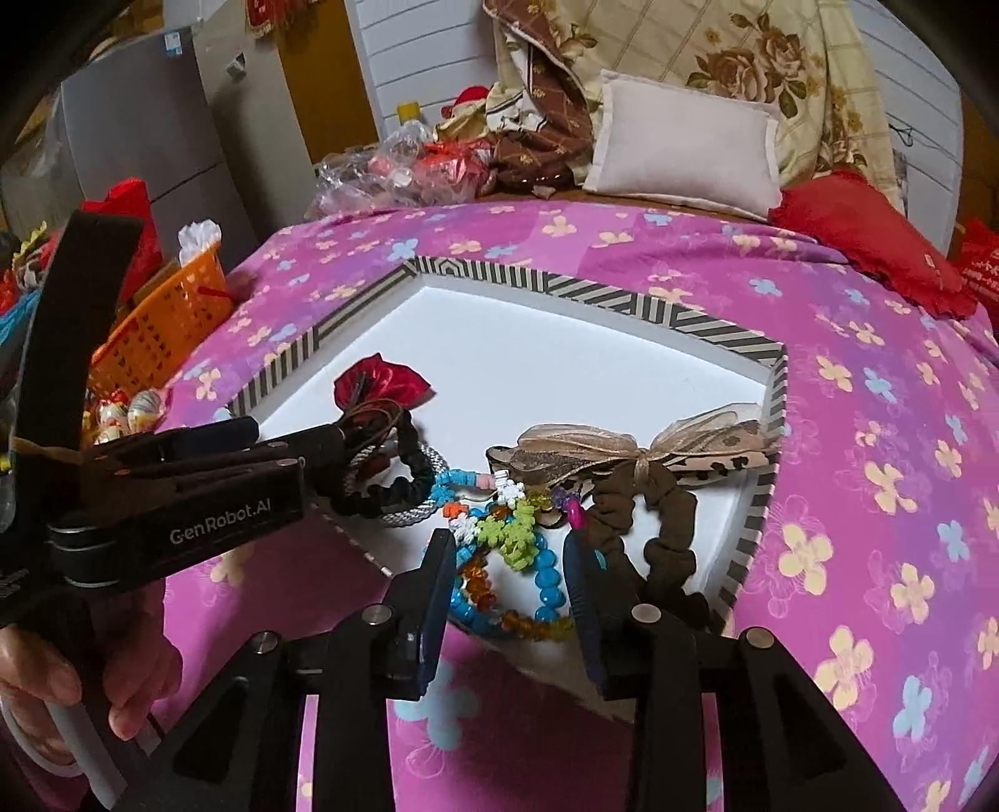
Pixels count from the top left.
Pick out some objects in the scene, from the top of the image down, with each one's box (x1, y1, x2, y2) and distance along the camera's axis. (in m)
1. clear plastic bag: [307, 120, 491, 220], 0.714 m
2. white shallow box: [230, 258, 787, 707], 0.273 m
3. red fabric flower: [333, 354, 431, 412], 0.248 m
4. brown ribbon bow: [486, 404, 772, 486], 0.153 m
5. brown scrunchie: [582, 461, 712, 630], 0.141 m
6. colorful beaded bracelet: [429, 469, 496, 509], 0.191 m
7. colorful beaded bracelet: [437, 470, 573, 641], 0.160 m

